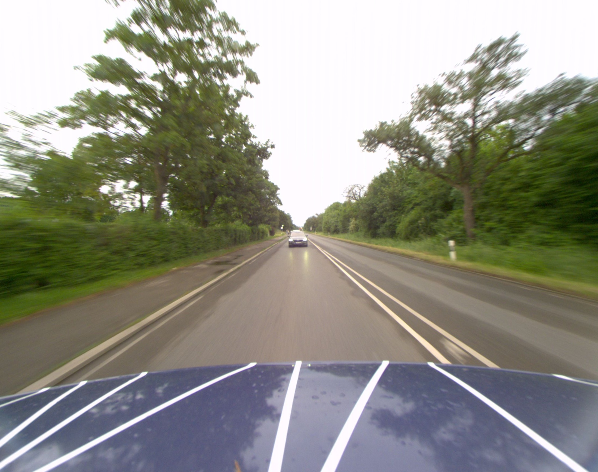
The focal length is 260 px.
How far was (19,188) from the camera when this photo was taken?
735 cm

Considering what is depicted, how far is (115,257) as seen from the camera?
9237 millimetres

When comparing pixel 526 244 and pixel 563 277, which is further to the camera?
pixel 526 244

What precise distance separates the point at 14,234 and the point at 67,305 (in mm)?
2134

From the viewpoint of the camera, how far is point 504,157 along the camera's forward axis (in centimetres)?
1411

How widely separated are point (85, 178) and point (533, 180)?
743 inches

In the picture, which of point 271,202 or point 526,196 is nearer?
point 526,196

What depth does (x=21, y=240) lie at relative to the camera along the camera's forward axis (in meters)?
6.02

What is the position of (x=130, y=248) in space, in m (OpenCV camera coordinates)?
(-6.39, 0.48, 9.78)

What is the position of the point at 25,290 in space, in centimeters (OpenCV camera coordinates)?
(-621, 124, 587)

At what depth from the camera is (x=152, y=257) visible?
10.9 meters

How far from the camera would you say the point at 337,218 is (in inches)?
2545

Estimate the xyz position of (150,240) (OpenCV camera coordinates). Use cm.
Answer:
(-633, 18, 1094)

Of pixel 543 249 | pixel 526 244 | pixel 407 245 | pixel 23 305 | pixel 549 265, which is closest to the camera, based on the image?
pixel 23 305

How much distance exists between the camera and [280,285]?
7.96 metres

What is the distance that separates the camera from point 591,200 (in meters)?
9.51

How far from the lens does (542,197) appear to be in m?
11.0

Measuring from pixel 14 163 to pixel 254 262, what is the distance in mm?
9513

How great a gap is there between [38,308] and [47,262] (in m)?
1.91

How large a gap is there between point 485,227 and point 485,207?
1829 millimetres

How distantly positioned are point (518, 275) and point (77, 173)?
1455 centimetres

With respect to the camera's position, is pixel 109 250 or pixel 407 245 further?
pixel 407 245

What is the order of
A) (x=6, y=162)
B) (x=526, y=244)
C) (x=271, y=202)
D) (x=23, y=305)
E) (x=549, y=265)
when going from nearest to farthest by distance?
(x=23, y=305), (x=6, y=162), (x=549, y=265), (x=526, y=244), (x=271, y=202)
